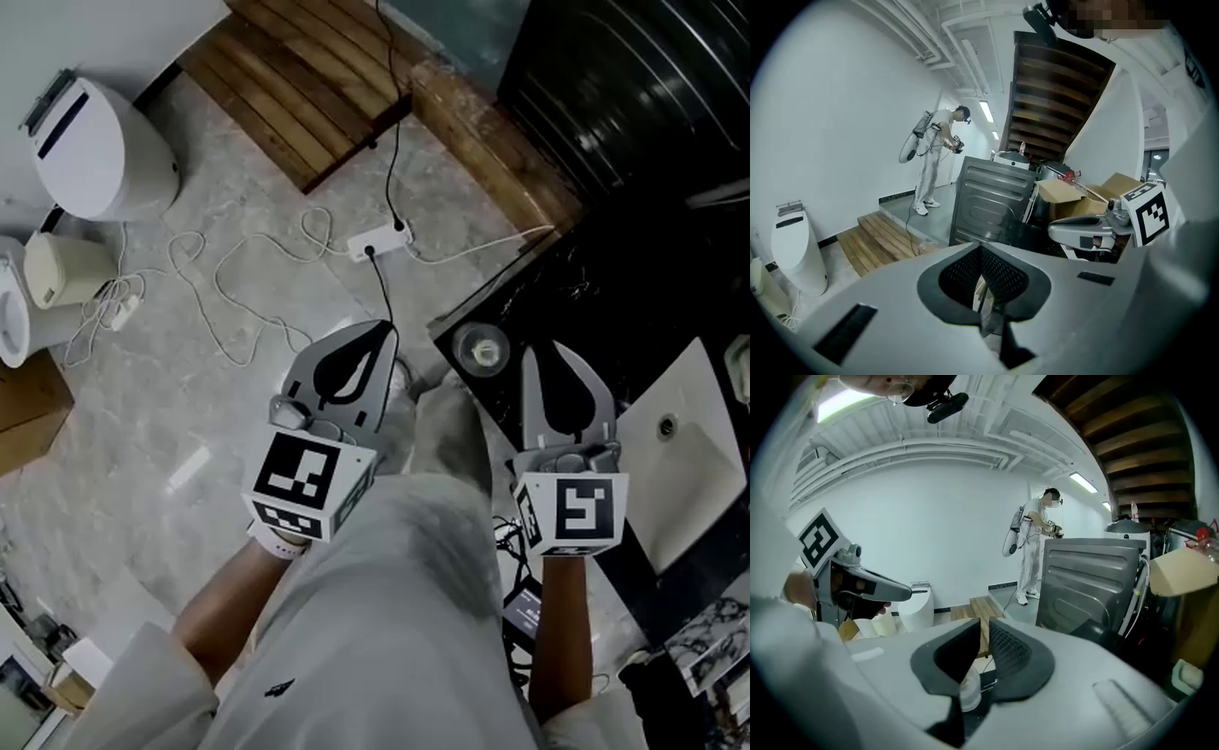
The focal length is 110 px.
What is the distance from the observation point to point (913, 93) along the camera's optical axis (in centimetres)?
120.1

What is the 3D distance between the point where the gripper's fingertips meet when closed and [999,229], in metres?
0.731

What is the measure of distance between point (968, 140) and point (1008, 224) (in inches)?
139.89

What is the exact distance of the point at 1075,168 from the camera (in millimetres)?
1734

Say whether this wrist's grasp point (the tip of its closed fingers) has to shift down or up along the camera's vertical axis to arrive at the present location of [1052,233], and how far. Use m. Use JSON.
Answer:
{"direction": "down", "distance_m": 0.023}

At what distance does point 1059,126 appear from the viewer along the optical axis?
1.570 meters

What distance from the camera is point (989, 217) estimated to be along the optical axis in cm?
78.6

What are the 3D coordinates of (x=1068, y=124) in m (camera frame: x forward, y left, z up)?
(1.526, -1.485, 1.107)

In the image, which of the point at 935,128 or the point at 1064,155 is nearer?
the point at 935,128

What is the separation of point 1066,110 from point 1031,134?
0.820 meters

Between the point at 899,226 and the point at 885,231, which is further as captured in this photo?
the point at 899,226

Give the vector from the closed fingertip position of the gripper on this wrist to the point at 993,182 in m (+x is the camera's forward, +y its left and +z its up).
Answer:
(0.630, -0.055, 0.085)

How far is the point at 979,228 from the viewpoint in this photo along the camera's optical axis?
0.819m

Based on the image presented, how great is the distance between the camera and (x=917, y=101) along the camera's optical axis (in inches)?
52.43

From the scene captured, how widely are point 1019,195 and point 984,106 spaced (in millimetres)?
2770

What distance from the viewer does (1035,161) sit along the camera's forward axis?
2.403 meters

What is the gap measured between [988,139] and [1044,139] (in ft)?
11.237

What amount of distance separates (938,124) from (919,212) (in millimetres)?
1147

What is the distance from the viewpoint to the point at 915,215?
4.340 feet

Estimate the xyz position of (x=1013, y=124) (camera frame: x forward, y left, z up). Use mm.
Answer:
(1940, -578, 1212)

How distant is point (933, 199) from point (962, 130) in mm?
2272

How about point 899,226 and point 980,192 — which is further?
point 899,226

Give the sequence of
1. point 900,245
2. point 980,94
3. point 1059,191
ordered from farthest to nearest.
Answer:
point 980,94
point 900,245
point 1059,191

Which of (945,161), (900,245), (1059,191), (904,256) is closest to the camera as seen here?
(1059,191)

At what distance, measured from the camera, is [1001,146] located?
8.076 ft

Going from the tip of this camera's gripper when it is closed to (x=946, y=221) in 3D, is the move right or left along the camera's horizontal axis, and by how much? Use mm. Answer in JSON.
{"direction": "left", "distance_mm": 508}

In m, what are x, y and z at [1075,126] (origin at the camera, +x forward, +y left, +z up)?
(1.505, -1.618, 1.079)
